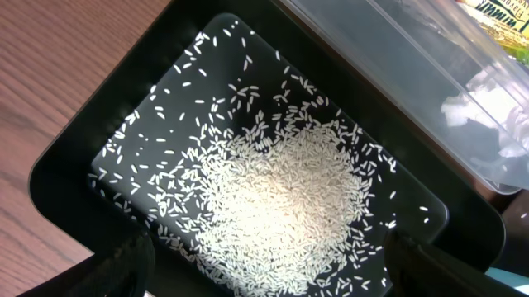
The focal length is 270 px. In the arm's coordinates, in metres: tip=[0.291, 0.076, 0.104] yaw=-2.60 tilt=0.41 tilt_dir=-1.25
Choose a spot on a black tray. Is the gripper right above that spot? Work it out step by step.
Black tray: at (69, 205)
Spot straight below the gripper: (251, 185)
Error right in the image ≈ -0.131 m
Error up in the image ≈ -0.014 m
Image right, in the arm's axes = (cos(yaw), sin(yaw)) = (cos(-2.60), sin(-2.60)) = (-0.857, -0.516)
Image up, in the arm's axes = (-sin(yaw), cos(yaw)) = (0.516, -0.857)
Move = error right · image right + error up · image up = -0.131 · (-0.857, -0.516) + (-0.014) · (0.516, -0.857) = (0.105, 0.080) m
Target = tip + move = (0.291, 0.076) + (0.105, 0.080) = (0.396, 0.156) m
Distance to move = √(0.105² + 0.080²) = 0.132 m
Lined up (within 0.02 m)? 0.132 ≥ 0.02, so no
